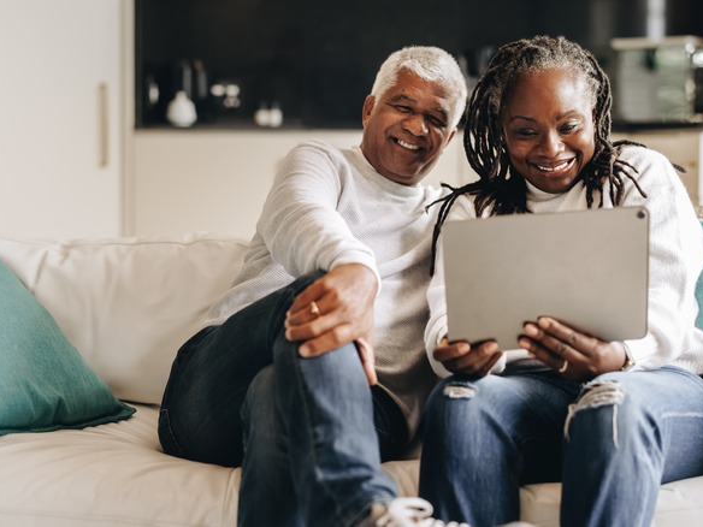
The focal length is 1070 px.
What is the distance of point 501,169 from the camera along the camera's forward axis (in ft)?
6.60

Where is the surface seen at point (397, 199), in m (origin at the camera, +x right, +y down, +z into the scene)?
(0.09, -0.12, 2.08)

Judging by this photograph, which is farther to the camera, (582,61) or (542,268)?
(582,61)

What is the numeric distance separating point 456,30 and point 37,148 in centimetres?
227

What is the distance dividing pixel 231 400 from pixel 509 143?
670 mm

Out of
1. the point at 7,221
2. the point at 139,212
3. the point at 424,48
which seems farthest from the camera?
the point at 139,212

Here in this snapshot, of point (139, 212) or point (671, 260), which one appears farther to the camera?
point (139, 212)

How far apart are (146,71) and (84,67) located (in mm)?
762

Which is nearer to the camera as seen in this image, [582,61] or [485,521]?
[485,521]

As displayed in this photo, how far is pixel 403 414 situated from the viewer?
1836mm

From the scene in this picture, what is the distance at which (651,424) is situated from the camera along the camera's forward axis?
151 cm

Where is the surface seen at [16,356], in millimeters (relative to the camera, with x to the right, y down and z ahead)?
(-584, 163, 1880)

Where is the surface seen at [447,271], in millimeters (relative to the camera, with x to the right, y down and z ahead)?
(137, 11, 1532)

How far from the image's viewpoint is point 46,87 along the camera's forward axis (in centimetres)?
427

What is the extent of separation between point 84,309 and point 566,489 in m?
1.11

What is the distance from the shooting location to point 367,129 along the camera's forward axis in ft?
6.94

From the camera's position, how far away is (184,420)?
5.86 ft

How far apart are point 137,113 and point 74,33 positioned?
0.57 metres

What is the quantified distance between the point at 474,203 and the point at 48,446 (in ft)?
2.79

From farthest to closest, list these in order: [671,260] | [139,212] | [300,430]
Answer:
[139,212], [671,260], [300,430]

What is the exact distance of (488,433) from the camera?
5.07ft

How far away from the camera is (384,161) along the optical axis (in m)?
2.08

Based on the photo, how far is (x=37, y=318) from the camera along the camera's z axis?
1994 mm
